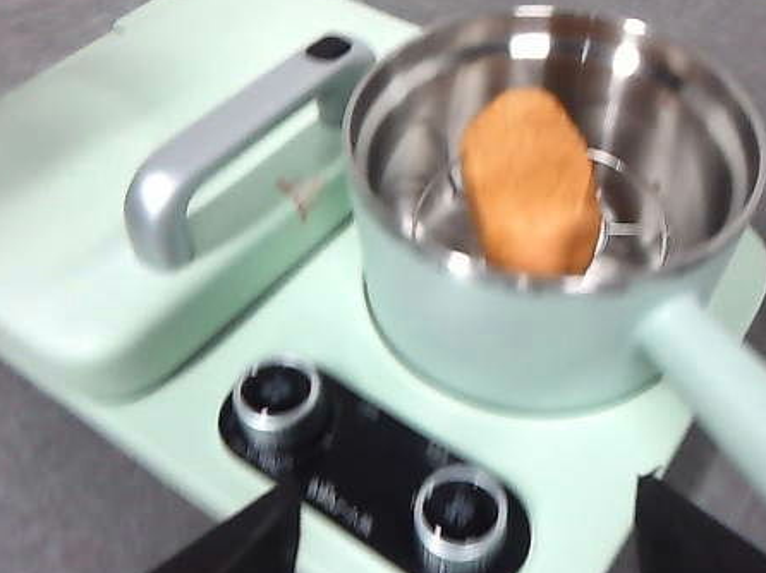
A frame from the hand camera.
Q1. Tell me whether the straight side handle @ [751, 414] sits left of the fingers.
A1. No.

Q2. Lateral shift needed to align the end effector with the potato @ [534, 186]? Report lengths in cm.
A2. Right: 2.5 cm.

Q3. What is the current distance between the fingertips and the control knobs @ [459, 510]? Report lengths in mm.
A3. Approximately 151 mm.

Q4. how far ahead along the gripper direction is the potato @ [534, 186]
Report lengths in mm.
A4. Approximately 175 mm.

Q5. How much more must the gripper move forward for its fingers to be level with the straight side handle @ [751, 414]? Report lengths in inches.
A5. Approximately 4.4 in.

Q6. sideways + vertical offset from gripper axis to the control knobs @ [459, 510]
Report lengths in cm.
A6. Left: 0.2 cm, then down: 8.8 cm.

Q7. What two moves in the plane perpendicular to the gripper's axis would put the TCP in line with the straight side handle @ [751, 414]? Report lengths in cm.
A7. Right: 8.9 cm, then down: 4.3 cm.

